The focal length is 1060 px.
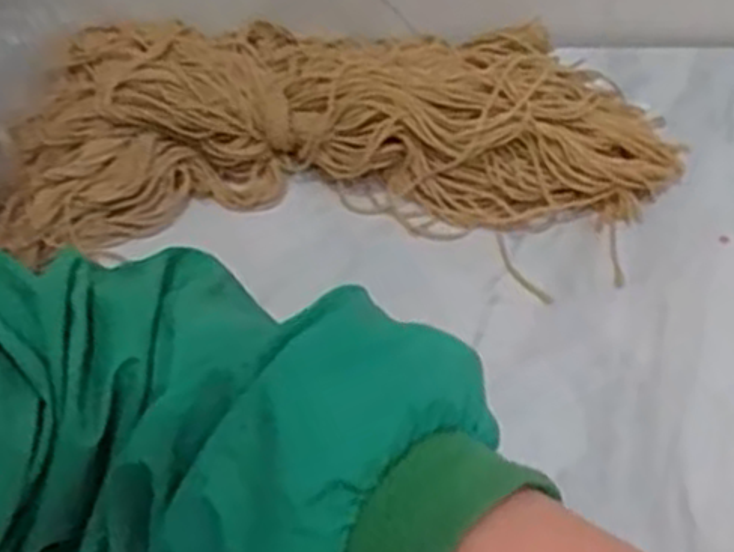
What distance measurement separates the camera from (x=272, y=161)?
510 millimetres

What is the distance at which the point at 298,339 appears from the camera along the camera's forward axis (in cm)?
31.5

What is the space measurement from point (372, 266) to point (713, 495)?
0.17 m

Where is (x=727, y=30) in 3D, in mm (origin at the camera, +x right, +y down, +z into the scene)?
(204, -139, 589)

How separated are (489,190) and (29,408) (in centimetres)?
24.8

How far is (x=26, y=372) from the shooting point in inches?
12.97

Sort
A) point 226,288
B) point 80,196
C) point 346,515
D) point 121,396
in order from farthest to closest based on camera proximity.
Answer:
point 80,196 → point 226,288 → point 121,396 → point 346,515

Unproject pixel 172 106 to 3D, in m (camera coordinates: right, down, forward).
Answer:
(-0.091, -0.080, 0.498)

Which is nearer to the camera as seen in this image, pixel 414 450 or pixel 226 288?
pixel 414 450

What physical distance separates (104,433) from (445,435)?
10.3 centimetres

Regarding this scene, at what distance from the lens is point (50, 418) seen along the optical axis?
0.32 meters

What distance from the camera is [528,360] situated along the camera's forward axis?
0.45m

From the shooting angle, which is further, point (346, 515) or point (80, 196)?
point (80, 196)

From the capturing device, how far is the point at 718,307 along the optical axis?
1.534ft

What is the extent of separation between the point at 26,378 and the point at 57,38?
0.29 meters

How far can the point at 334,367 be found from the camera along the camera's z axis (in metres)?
0.31

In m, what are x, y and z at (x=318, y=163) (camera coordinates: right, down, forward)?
(-0.023, -0.054, 0.504)

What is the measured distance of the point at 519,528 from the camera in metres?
0.27

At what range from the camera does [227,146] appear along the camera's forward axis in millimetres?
504

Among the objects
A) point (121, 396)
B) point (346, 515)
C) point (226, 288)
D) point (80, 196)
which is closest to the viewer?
point (346, 515)

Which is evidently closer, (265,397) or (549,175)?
(265,397)

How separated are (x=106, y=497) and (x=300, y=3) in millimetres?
354

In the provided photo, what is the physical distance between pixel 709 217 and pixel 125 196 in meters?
0.28
